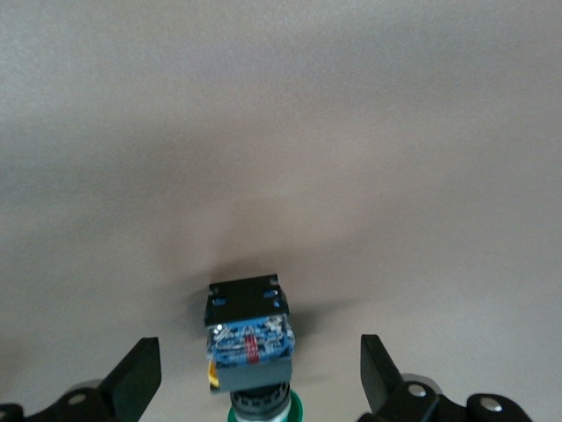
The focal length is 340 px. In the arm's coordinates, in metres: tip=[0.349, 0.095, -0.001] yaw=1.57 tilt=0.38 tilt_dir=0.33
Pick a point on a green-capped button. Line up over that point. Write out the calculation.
Green-capped button: at (297, 408)
Going straight down, the gripper lands at: (262, 343)
Offset right in the picture ≈ 0.015 m
Offset up in the picture ≈ -0.037 m
Picture right, in the arm's axes = (cos(yaw), sin(yaw)) = (cos(1.57), sin(1.57)) = (0.001, 1.000)
Picture up, in the arm's axes = (-sin(yaw), cos(yaw)) = (-1.000, 0.001)
Move = offset right * picture right + offset up * picture up = 0.015 * (0.001, 1.000) + (-0.037) * (-1.000, 0.001) = (0.037, 0.015) m
Target = tip + move = (0.349, 0.095) + (0.037, 0.015) = (0.386, 0.110) m
Distance to move = sqrt(0.037^2 + 0.015^2) = 0.040 m
Already lined up (within 0.02 m)? 0.040 >= 0.02, so no
